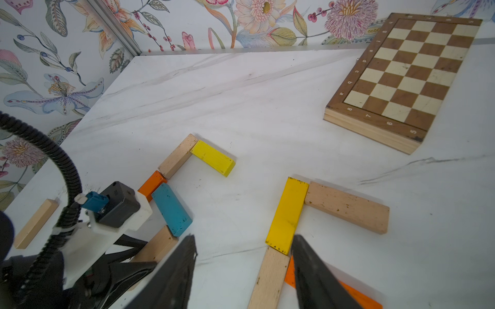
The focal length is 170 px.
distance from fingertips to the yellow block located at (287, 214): 151 millimetres.
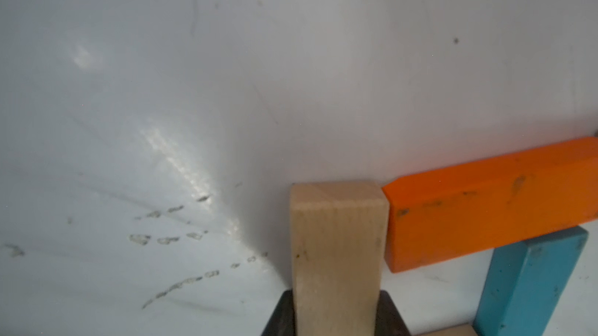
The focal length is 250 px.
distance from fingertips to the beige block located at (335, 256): 32 millimetres.
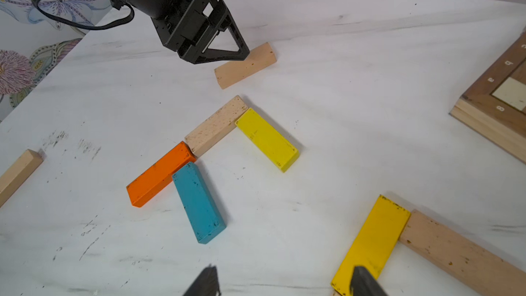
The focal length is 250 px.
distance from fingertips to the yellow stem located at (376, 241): 154 millimetres.
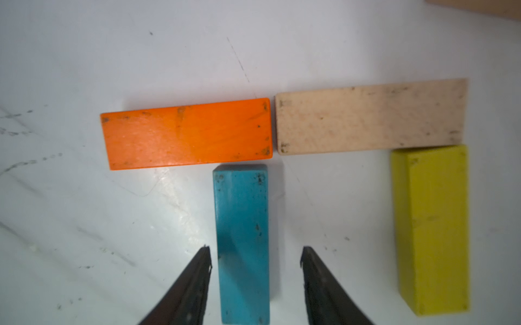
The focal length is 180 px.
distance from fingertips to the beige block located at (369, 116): 87 millimetres.
